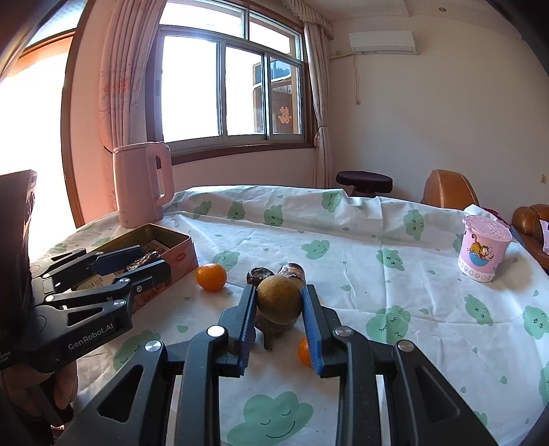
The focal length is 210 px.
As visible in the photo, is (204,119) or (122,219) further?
(204,119)

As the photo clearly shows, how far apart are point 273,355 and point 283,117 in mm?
2273

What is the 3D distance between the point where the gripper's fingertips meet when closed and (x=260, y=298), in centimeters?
2.0

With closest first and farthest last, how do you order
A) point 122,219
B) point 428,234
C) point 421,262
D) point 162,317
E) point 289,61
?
1. point 162,317
2. point 421,262
3. point 428,234
4. point 122,219
5. point 289,61

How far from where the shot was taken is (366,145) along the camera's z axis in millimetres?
2162

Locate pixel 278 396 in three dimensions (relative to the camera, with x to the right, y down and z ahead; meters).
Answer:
(0.001, 0.127, 0.132)

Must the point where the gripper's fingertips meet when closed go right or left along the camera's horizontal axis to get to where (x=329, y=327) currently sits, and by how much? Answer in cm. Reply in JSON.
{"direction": "right", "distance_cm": 2.1}

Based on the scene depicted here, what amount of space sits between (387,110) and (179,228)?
2.47 m

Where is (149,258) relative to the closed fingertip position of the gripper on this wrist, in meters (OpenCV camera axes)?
(-0.113, -0.017, 0.032)

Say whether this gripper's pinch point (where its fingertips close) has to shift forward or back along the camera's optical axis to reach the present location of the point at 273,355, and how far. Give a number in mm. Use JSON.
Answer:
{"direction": "forward", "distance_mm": 42}

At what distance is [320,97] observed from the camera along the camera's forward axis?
1914 mm

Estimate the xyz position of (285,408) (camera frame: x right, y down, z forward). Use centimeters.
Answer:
(0.6, 13.2, 12.2)

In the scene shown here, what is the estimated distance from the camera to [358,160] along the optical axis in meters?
2.29

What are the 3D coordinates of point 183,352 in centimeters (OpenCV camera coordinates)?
(-3.6, 4.5, 6.7)

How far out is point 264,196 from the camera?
46.6 centimetres

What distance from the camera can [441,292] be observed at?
8.57 inches

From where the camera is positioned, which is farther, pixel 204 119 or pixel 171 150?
pixel 204 119

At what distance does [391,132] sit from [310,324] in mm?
2539

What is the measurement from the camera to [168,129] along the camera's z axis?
113.8cm

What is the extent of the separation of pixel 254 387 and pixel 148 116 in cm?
136.8

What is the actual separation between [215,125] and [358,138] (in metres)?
1.66

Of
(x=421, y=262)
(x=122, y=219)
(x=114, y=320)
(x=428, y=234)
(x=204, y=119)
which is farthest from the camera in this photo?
(x=204, y=119)

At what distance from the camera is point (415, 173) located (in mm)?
1919

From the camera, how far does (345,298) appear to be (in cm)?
23.1

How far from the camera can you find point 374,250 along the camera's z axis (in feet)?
1.08

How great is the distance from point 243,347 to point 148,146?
20.94 inches

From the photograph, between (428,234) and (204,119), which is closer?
(428,234)
